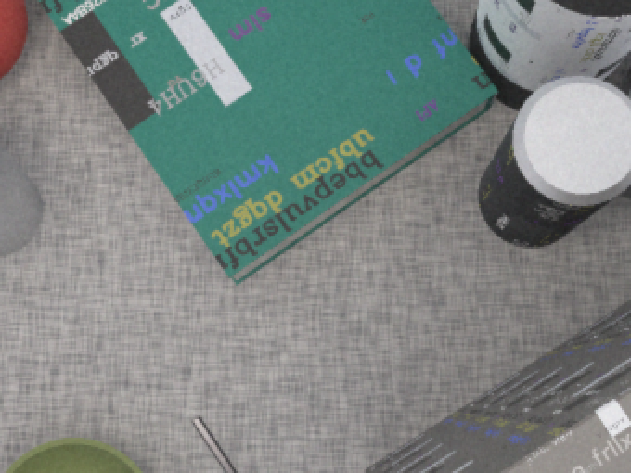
What's the depth of point (518, 453) in this frame?
(1) 27.2cm
(2) 54.3cm
Answer: (1) 27.2cm
Say the depth of point (565, 318).
(1) 14.5cm
(2) 55.8cm
(3) 28.4cm
Answer: (2) 55.8cm
point (598, 373) or point (91, 464) nearer to camera
(1) point (598, 373)
(2) point (91, 464)
Answer: (1) point (598, 373)
What is the distance between point (331, 65) and point (518, 453), measured point to point?
(1) 63.1cm
(2) 15.1cm
(3) 30.9cm
(4) 7.4cm
Answer: (3) 30.9cm
